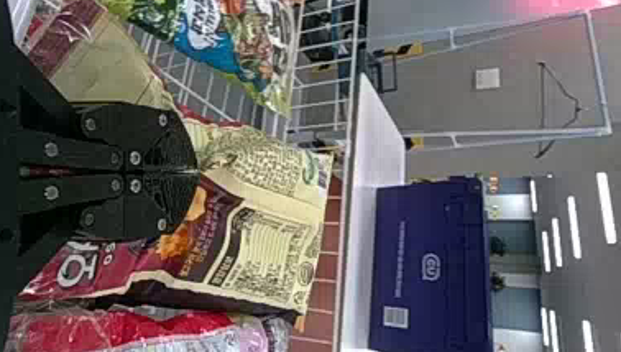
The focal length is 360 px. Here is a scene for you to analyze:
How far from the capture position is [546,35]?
6.263 feet

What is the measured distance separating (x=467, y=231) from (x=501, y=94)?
1.297m

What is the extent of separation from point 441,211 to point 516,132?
0.798 m

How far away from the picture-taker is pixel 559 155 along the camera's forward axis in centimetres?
201.9

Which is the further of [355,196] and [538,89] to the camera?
[538,89]

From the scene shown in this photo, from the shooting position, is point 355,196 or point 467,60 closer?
point 355,196

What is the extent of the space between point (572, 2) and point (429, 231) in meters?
1.508

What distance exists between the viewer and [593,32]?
1789 millimetres

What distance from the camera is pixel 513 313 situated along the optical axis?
7.480m

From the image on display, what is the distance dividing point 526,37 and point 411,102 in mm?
717

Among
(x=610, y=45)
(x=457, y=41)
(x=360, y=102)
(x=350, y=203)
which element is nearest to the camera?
(x=350, y=203)

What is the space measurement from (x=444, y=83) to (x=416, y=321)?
61.96 inches

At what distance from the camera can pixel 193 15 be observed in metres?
0.263

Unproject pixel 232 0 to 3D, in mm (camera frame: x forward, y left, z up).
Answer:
(296, 65, 147)

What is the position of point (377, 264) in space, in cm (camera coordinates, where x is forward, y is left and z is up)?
(110.0, -20.6, -27.1)

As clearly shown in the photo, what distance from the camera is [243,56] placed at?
30.7 centimetres

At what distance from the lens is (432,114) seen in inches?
82.90

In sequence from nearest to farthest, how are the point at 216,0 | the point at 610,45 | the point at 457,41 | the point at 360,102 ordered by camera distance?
the point at 216,0, the point at 360,102, the point at 610,45, the point at 457,41

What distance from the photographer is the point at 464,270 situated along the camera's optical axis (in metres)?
0.962

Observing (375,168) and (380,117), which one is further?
(380,117)

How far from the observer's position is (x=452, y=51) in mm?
2143

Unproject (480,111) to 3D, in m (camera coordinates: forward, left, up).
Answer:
(1.981, -0.961, 0.367)

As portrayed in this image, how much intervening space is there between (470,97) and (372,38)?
0.680 metres
